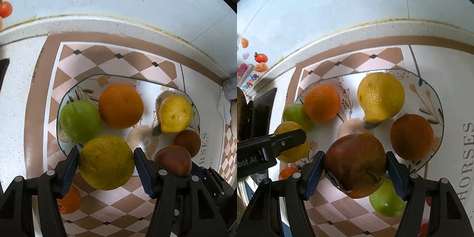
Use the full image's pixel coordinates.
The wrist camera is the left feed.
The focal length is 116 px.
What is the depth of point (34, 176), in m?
0.173
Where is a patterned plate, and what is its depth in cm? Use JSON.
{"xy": [146, 85], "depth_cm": 18.5}
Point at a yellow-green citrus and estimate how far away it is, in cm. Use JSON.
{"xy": [106, 161], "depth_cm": 9.5}
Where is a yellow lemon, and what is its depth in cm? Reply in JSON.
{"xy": [175, 113], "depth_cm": 15.2}
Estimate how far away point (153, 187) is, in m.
0.063
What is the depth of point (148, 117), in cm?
19.9
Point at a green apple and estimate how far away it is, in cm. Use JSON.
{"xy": [80, 121], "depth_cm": 13.2}
